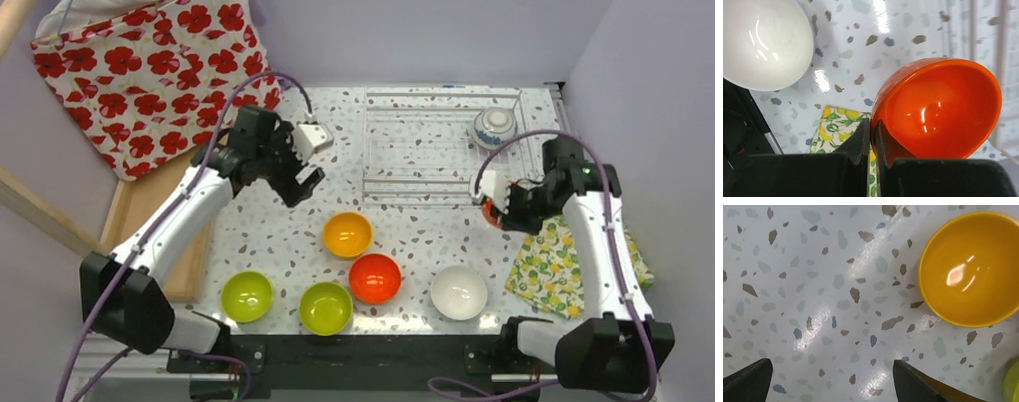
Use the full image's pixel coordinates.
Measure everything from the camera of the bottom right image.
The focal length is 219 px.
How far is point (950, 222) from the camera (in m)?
0.207
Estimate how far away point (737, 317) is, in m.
0.311
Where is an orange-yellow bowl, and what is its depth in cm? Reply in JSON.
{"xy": [971, 267], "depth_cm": 24.8}
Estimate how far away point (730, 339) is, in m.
0.318
